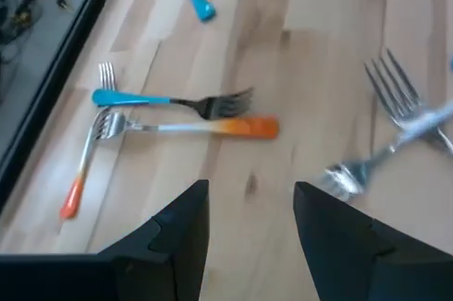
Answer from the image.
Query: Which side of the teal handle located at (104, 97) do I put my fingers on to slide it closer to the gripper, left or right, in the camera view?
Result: left
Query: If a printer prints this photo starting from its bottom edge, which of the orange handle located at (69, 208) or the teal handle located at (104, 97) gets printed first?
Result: the orange handle
